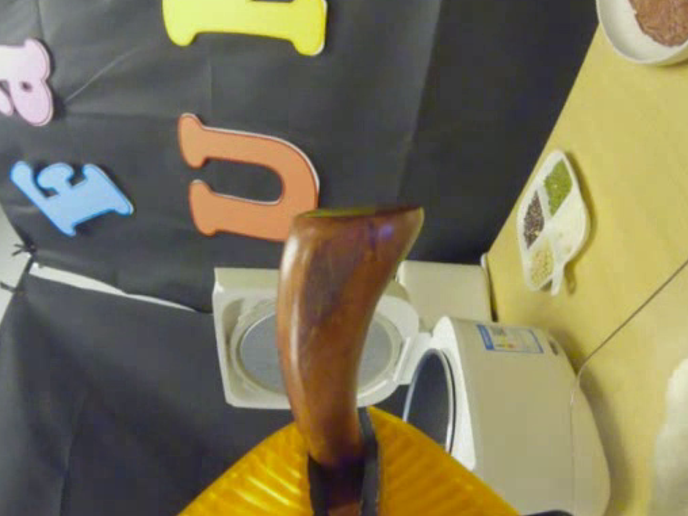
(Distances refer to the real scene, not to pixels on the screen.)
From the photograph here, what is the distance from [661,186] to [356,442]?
370mm

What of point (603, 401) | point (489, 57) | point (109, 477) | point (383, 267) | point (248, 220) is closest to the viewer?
point (383, 267)

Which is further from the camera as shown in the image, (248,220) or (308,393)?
(248,220)

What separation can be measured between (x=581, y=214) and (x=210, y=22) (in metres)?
0.635

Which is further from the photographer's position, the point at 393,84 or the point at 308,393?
the point at 393,84

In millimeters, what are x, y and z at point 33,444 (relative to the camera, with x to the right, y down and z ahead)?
(-980, 699, 990)

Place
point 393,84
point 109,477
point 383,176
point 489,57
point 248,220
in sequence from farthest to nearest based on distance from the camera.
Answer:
1. point 109,477
2. point 248,220
3. point 383,176
4. point 393,84
5. point 489,57

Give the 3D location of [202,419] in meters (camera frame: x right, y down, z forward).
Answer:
(-0.406, 0.537, 1.135)

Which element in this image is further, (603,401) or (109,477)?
(109,477)

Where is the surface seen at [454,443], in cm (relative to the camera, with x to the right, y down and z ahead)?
(8.9, 17.0, 31.1)

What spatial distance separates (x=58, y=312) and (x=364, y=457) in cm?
129.3

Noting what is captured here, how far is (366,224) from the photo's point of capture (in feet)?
0.293

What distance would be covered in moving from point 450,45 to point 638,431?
0.572m

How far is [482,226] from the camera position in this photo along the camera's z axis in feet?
2.478

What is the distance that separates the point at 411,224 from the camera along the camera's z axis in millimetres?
93

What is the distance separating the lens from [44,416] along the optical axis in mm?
1070

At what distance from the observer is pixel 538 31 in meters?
0.476

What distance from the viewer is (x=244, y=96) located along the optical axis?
0.683 meters

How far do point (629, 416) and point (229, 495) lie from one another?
35.5cm

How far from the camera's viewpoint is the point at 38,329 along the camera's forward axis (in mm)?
1122

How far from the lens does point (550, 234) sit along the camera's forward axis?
0.519m

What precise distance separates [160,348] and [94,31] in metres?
0.874

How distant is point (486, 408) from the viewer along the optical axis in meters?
0.319
